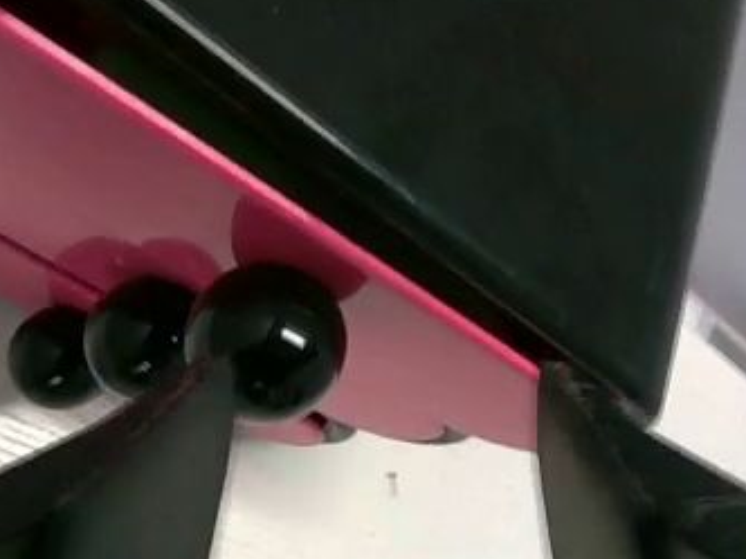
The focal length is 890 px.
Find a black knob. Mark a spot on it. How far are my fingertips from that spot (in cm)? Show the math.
Where the fingertips would meet: pixel (380, 379), depth ≈ 14.9 cm
Black knob: pixel (266, 317), depth ≈ 15.7 cm
Ahead = object depth - fingertip depth = 15.7 - 14.9 = 0.8 cm
Right of the fingertips ≈ -2.1 cm
Down from the fingertips ≈ -1.0 cm
Distance = √(ahead² + right² + down²) = √(0.8² + (-2.1)² + (-1.0)²) = 2.5 cm
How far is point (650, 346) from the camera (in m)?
0.193
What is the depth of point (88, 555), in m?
0.086
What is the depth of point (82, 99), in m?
0.133
